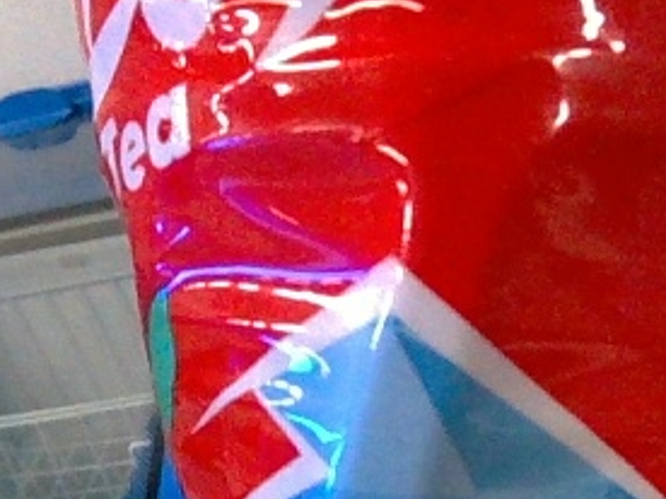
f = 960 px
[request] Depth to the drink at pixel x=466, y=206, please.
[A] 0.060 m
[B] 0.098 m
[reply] [A] 0.060 m
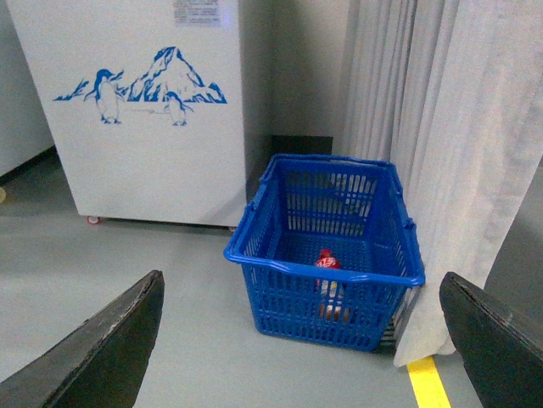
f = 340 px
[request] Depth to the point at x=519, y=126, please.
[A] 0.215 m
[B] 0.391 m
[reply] [B] 0.391 m
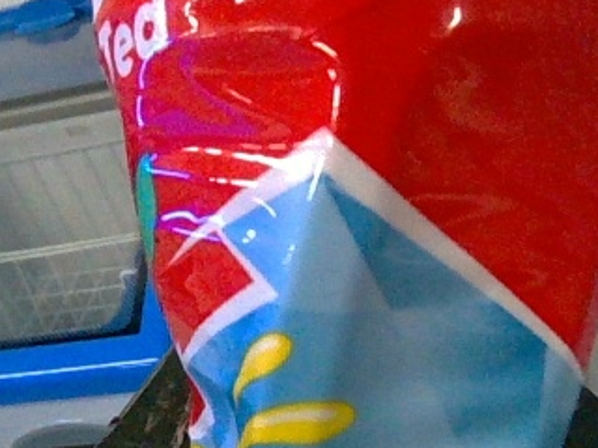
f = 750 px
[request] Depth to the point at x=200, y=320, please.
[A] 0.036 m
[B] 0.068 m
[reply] [B] 0.068 m
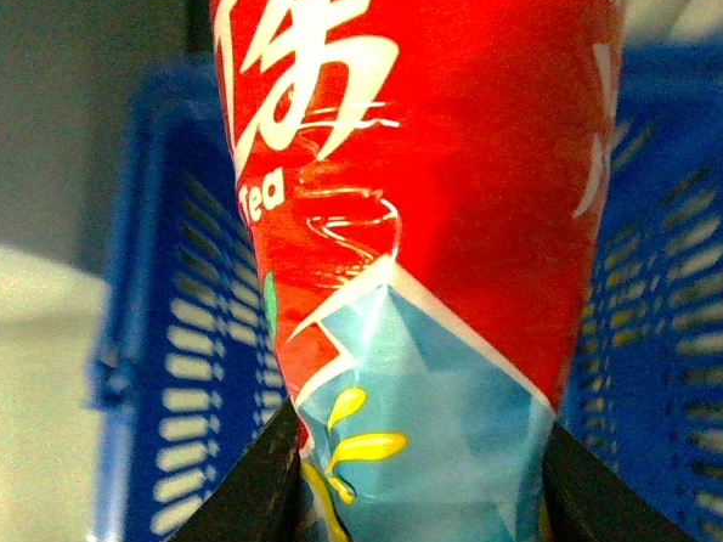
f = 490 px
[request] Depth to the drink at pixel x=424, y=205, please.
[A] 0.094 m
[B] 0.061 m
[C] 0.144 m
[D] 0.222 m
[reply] [B] 0.061 m
